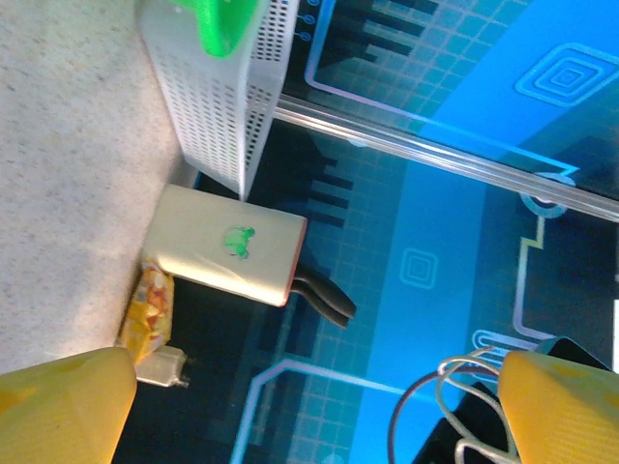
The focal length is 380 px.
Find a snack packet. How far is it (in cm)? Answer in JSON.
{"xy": [147, 328], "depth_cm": 47.6}
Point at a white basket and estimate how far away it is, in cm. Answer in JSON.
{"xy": [220, 99], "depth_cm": 34.2}
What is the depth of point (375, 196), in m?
0.804
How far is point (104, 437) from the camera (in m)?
0.082
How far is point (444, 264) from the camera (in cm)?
78.9
